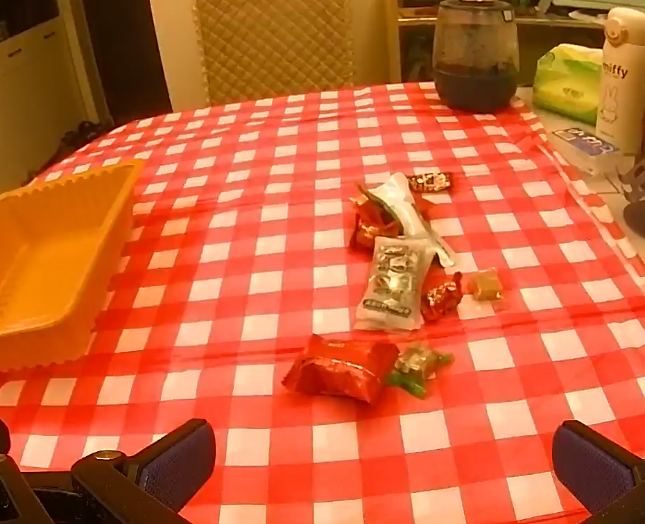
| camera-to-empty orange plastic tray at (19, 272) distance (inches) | 20.9 |
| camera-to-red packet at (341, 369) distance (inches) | 12.7 |
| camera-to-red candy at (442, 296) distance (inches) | 15.0 |
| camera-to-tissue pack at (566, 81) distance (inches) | 26.4 |
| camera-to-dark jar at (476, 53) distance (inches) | 26.0 |
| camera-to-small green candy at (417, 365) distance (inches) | 13.0 |
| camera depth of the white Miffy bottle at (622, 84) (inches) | 20.9 |
